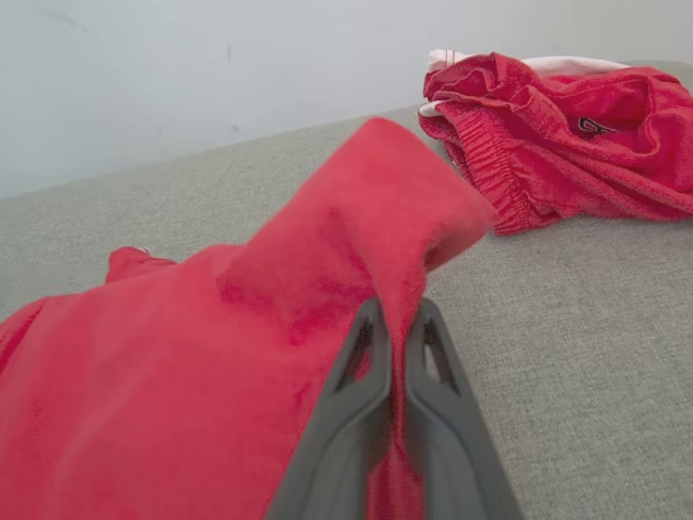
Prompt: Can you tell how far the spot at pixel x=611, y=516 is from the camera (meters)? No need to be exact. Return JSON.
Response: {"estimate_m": 0.16}

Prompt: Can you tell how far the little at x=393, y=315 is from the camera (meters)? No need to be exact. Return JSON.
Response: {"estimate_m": 0.10}

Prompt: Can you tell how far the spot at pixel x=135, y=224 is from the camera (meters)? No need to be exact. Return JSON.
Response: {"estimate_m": 0.37}

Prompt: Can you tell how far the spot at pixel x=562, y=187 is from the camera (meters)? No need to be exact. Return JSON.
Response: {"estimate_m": 0.24}

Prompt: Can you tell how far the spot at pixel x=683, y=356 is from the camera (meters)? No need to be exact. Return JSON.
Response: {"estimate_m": 0.19}

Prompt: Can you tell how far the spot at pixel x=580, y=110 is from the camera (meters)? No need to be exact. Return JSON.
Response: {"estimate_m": 0.25}

